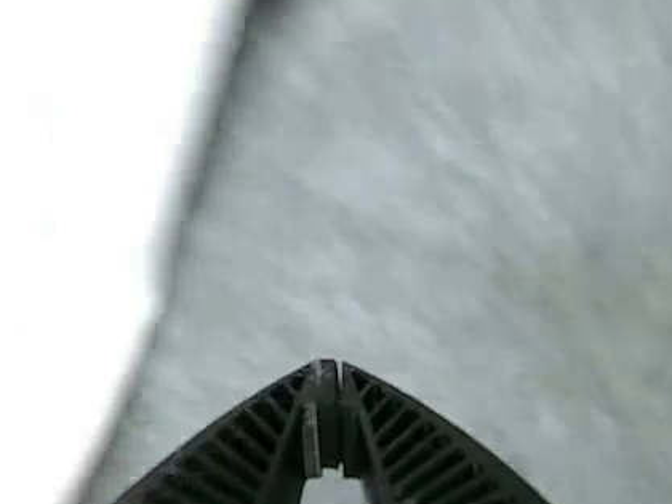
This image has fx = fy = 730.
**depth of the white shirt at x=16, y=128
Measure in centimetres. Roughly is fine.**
around 19 centimetres

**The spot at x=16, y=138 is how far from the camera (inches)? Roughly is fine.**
around 7 inches

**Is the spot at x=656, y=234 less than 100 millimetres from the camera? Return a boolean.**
false

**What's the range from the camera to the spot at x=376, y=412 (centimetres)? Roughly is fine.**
around 12 centimetres

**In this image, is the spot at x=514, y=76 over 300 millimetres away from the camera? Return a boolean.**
false

